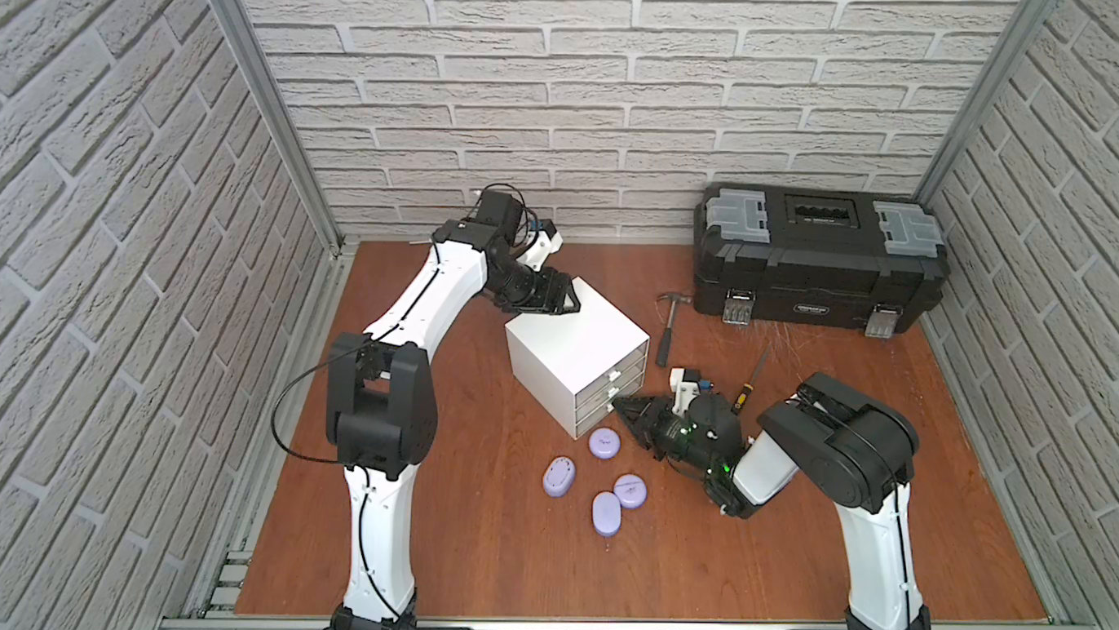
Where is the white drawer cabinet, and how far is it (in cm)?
(581, 364), 87.1 cm
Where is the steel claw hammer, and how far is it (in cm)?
(672, 299), 112.0 cm
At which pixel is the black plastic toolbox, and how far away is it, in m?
(870, 263), 0.966 m
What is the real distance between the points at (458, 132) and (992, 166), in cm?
91.0
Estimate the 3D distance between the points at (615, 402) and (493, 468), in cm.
21.6
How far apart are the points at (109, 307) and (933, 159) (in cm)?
128.9
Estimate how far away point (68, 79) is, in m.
0.611
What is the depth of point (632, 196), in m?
1.177
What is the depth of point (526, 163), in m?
1.121
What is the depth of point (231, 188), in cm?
91.1
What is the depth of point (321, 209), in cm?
116.8
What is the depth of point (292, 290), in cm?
111.3
